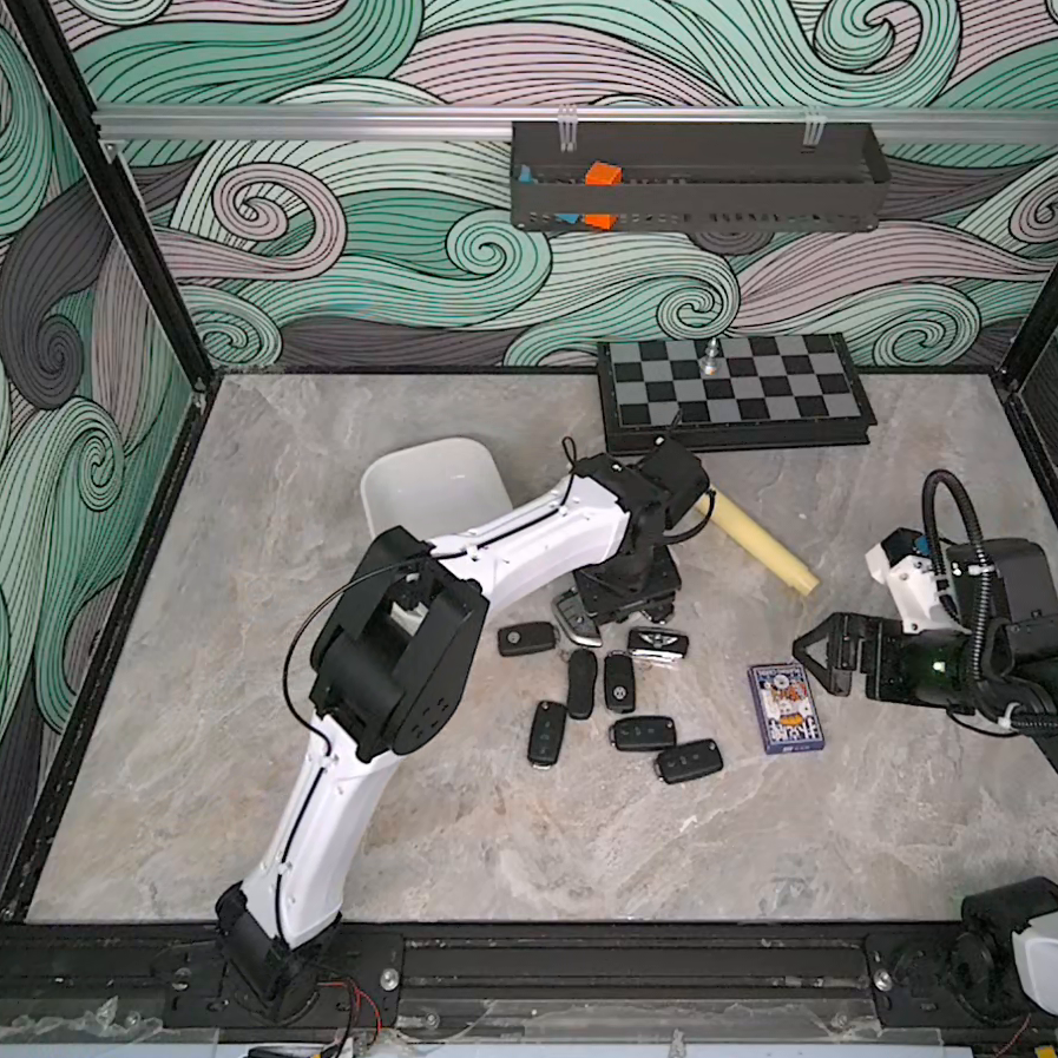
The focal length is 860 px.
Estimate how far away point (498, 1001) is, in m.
0.737
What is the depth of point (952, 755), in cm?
88.1
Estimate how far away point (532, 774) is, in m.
0.869
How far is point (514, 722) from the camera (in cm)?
90.4
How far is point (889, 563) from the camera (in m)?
0.739
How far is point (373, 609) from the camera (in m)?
0.567
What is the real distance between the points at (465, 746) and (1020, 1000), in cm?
52.1
